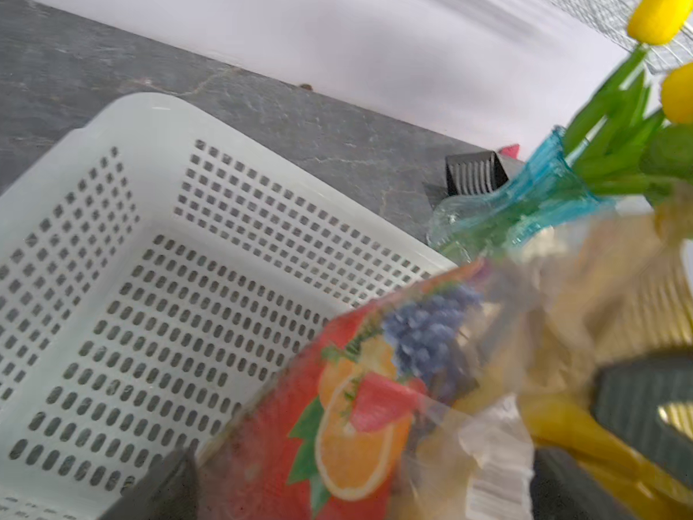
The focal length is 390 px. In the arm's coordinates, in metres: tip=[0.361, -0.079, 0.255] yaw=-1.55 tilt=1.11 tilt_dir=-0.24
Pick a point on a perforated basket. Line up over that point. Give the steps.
Perforated basket: pixel (159, 336)
Spot straight below the gripper: (201, 500)
Offset right in the image ~ -0.053 m
Offset up in the image ~ 0.100 m
Image right, in the arm's axes = (cos(yaw), sin(yaw)) = (cos(-1.55), sin(-1.55)) = (0.021, -1.000)
Image up, in the arm's axes = (-sin(yaw), cos(yaw)) = (1.000, 0.021)
Move = offset right * image right + offset up * image up = -0.053 * (0.021, -1.000) + 0.100 * (1.000, 0.021) = (0.099, 0.055) m
Target = tip + move = (0.361, -0.079) + (0.099, 0.055) = (0.460, -0.024) m
Length of the move = sqrt(0.099**2 + 0.055**2) = 0.113 m
Lined up already (within 0.02 m)? 0.113 >= 0.02, so no
